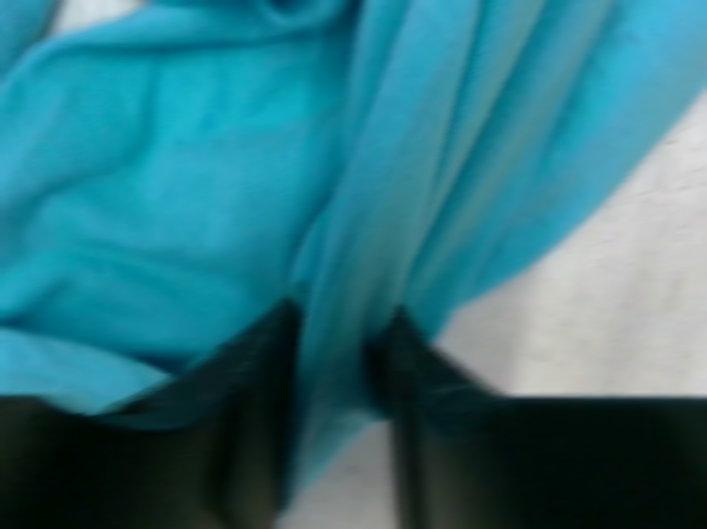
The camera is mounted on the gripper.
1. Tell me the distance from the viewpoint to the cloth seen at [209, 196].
5.9 inches.
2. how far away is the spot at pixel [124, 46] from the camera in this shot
5.5 inches.
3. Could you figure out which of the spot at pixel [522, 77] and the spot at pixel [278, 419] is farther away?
The spot at pixel [522, 77].
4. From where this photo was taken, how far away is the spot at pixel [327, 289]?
5.0 inches.
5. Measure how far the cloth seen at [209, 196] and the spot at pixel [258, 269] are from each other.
1.0 inches.
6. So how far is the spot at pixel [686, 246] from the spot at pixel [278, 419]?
4.9 inches.
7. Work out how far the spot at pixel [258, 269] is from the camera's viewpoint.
6.0 inches.
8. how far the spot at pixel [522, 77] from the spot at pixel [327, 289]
2.9 inches.
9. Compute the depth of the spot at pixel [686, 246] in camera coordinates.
5.9 inches.
